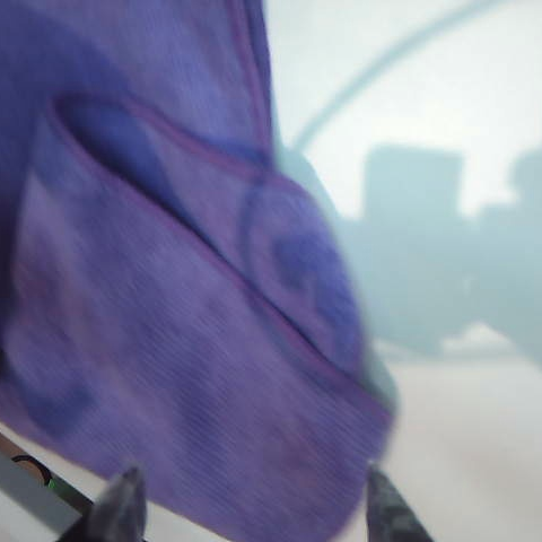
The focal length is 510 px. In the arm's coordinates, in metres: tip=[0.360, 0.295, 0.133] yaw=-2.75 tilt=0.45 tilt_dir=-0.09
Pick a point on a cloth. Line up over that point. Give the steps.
Cloth: pixel (164, 339)
Spot straight below the gripper: (385, 301)
Offset right in the image ≈ -0.081 m
Offset up in the image ≈ -0.025 m
Image right, in the arm's axes = (cos(yaw), sin(yaw)) = (cos(-2.75), sin(-2.75)) = (-0.924, -0.382)
Image up, in the arm's axes = (-sin(yaw), cos(yaw)) = (0.382, -0.924)
Move = offset right * image right + offset up * image up = -0.081 * (-0.924, -0.382) + (-0.025) * (0.382, -0.924) = (0.065, 0.054) m
Goal = tip + move = (0.360, 0.295) + (0.065, 0.054) = (0.425, 0.349) m
Distance to move = sqrt(0.065^2 + 0.054^2) = 0.085 m
Lined up before the move (within 0.02 m)? 0.085 >= 0.02, so no
